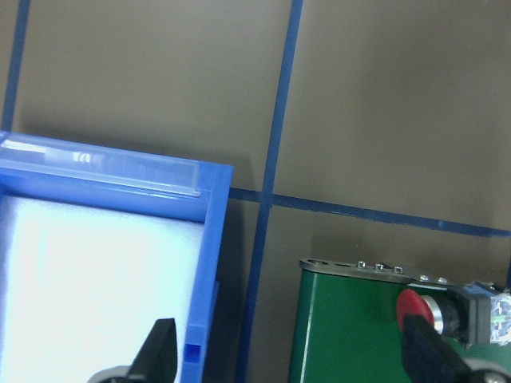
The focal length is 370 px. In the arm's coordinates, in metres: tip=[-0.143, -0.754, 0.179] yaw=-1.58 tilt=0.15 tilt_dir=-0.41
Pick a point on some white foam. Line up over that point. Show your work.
White foam: pixel (94, 274)
Spot straight below the gripper: (261, 259)
Offset right in the image ~ -0.140 m
Offset up in the image ~ -0.004 m
Image right, in the arm's axes = (cos(yaw), sin(yaw)) = (cos(-1.58), sin(-1.58)) = (-0.009, -1.000)
Image up, in the arm's axes = (-sin(yaw), cos(yaw)) = (1.000, -0.009)
Move = offset right * image right + offset up * image up = -0.140 * (-0.009, -1.000) + (-0.004) * (1.000, -0.009) = (-0.003, 0.140) m
Target = tip + move = (-0.143, -0.754) + (-0.003, 0.140) = (-0.146, -0.614) m
Length of the move = sqrt((-0.003)**2 + 0.140**2) = 0.140 m
Lined up already (within 0.02 m)? 0.140 >= 0.02, so no
